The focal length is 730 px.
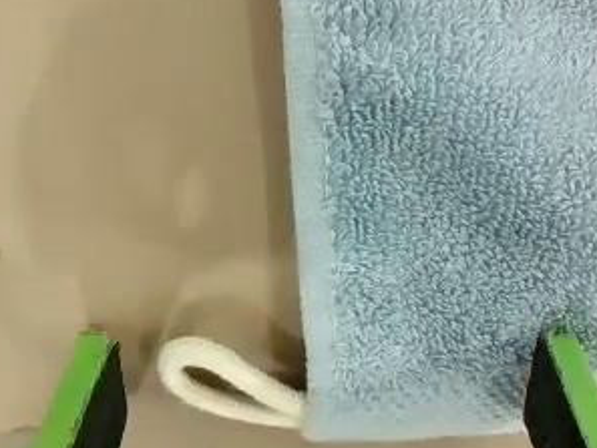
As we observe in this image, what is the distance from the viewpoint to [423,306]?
14.2cm

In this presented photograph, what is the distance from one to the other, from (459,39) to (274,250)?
0.169 ft

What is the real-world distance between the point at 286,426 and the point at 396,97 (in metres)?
0.07

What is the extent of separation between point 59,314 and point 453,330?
8.0cm

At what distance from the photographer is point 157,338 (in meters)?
0.15

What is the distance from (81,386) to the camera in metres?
0.12

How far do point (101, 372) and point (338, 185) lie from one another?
5.3 cm

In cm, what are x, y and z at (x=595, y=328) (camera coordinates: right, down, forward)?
(6.3, 2.3, 14.5)

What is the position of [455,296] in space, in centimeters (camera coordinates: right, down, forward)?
(3.1, 1.4, 14.1)

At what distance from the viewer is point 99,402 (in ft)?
0.39

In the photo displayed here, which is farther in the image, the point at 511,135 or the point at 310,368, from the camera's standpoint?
the point at 310,368

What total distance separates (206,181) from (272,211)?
13 millimetres

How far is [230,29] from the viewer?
0.12 meters

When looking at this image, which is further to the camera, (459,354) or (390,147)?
(459,354)

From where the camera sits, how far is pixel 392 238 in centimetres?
13.5

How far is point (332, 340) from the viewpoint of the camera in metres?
0.14

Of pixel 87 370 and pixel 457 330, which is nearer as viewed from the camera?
pixel 87 370

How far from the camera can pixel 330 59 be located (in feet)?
0.39

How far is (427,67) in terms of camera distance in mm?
120

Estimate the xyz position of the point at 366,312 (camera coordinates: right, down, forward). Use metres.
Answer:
(0.013, 0.017, 0.143)
